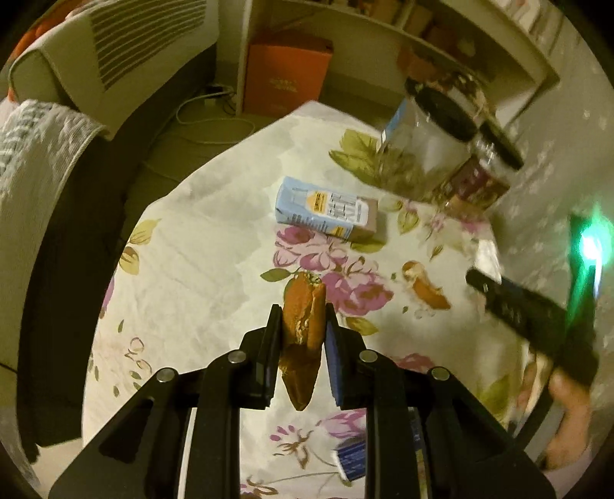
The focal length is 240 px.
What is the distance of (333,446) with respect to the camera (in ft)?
0.591

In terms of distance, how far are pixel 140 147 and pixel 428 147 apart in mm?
680

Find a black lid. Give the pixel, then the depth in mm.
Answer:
(446, 114), 199 mm

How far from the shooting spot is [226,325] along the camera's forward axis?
0.215 meters

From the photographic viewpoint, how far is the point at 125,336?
18.2 cm

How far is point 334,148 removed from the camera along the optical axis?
0.347 m

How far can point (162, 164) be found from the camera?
1.886 feet

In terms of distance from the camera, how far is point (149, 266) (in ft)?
0.720

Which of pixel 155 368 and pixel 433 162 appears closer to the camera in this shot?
pixel 155 368

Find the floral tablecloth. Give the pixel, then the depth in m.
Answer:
(200, 246), 0.244 m

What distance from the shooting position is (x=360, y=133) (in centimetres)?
37.0

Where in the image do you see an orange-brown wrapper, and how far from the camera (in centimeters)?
[303, 326], 10.3 centimeters

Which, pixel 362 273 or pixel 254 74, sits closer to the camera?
pixel 362 273

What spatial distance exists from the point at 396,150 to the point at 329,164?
10.1cm

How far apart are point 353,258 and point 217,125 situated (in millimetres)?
698

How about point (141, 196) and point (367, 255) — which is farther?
point (141, 196)

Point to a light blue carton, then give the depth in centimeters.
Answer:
(326, 209), 26.8 centimeters

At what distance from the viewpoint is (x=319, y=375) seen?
21.3 centimetres

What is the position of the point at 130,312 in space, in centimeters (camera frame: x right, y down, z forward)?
(-18.0, 6.1, 19.4)

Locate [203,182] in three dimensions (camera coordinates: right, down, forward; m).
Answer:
(-0.135, -0.098, 0.293)

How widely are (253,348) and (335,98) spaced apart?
114.4 cm
